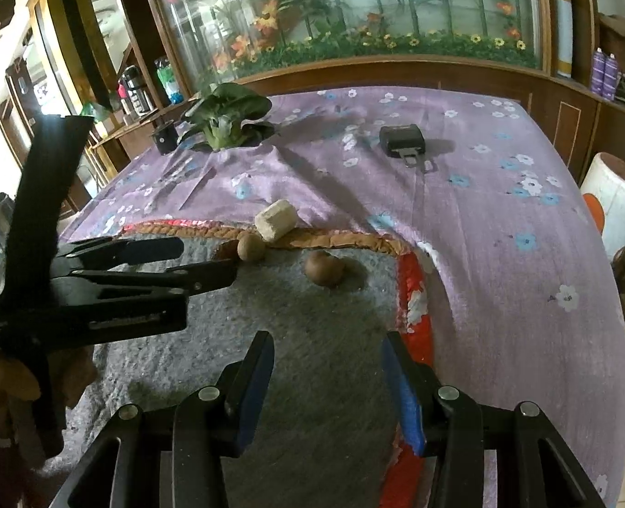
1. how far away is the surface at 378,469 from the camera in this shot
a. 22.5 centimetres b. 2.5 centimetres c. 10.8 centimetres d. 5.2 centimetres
c
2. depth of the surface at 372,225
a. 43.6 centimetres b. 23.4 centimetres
b
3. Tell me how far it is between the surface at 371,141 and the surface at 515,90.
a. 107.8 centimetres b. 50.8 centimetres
a
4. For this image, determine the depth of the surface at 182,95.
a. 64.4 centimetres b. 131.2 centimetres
b
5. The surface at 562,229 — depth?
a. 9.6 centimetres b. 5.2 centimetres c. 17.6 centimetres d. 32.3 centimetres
c
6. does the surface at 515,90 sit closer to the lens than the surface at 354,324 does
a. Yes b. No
b
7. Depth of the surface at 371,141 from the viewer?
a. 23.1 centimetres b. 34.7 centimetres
b
